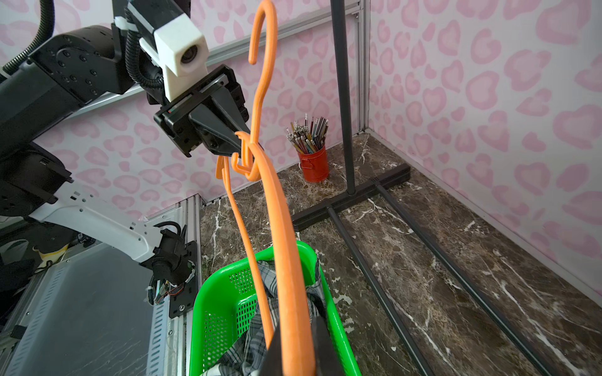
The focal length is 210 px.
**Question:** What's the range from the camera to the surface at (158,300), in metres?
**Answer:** 0.539

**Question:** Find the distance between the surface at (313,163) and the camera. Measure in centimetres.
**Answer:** 66.7

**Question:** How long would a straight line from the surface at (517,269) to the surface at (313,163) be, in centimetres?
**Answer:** 51.7

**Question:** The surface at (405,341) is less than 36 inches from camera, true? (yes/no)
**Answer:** yes

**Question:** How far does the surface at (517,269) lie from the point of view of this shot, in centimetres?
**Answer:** 42.6

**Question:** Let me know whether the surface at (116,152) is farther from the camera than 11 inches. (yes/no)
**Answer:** yes

